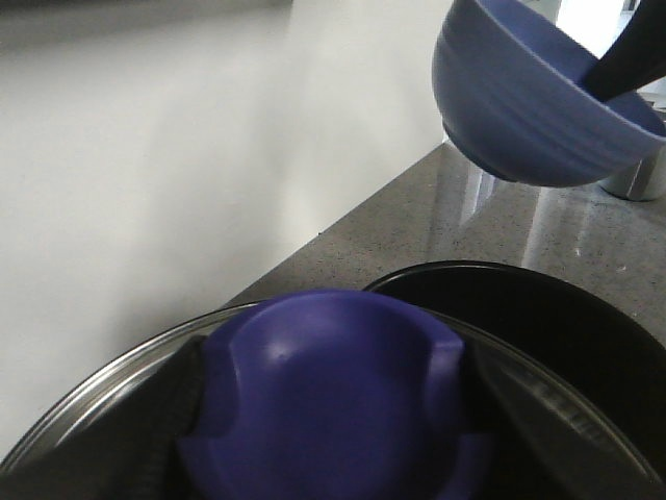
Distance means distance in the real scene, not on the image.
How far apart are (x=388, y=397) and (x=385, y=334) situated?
12 millimetres

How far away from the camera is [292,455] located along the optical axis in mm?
90

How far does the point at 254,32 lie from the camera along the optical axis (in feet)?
1.342

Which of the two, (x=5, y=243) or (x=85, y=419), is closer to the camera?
(x=85, y=419)

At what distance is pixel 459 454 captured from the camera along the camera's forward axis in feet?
0.284

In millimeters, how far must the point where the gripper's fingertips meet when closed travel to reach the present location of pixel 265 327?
23

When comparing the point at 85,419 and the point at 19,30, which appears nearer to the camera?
the point at 85,419

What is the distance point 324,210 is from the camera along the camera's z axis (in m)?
0.590

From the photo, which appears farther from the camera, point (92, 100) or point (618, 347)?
point (92, 100)

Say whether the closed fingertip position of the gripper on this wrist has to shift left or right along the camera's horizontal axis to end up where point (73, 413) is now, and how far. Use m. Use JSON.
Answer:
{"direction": "left", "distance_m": 0.039}

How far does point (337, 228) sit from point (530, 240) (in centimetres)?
22.5

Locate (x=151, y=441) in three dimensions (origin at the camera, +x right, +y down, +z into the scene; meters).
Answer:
(-0.028, 0.032, 0.079)

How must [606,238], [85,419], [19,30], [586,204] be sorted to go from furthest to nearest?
[586,204] > [606,238] > [19,30] > [85,419]

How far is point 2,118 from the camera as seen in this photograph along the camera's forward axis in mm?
279

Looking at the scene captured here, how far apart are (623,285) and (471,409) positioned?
514 mm

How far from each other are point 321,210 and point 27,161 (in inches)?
13.03

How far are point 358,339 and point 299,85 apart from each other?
0.404 meters

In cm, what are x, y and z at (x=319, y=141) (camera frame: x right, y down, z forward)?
(-1.4, -9.2, 53.5)

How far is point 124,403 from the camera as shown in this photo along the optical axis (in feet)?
0.284

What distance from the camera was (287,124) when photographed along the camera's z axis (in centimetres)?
48.1

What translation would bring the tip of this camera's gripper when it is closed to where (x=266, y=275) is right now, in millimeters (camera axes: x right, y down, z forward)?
(-69, 15, 413)

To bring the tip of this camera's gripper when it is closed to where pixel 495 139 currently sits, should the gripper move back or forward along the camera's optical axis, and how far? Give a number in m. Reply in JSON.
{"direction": "forward", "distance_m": 0.165}

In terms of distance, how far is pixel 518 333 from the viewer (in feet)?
1.110

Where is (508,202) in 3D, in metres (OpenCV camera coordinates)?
(0.230, -0.035, 0.678)

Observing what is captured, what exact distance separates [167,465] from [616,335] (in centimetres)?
27.8

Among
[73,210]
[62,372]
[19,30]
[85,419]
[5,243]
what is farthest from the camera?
[62,372]

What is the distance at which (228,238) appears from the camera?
46.4cm
